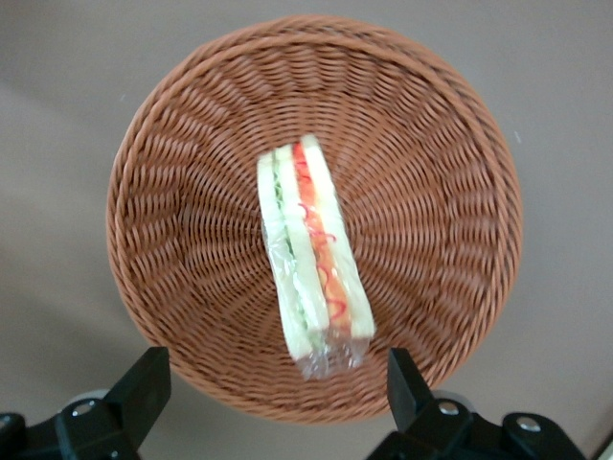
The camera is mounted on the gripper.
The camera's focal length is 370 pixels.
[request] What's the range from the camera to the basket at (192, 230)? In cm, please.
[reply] 30.3 cm
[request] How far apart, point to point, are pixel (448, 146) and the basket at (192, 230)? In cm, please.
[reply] 20.8 cm
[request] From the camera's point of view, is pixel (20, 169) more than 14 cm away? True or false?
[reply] true
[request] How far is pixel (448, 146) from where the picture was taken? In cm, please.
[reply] 26.3 cm
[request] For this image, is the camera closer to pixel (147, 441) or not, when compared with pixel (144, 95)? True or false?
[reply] false
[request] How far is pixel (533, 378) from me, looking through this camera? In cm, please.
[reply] 33.5 cm
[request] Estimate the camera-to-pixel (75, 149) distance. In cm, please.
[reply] 30.5 cm
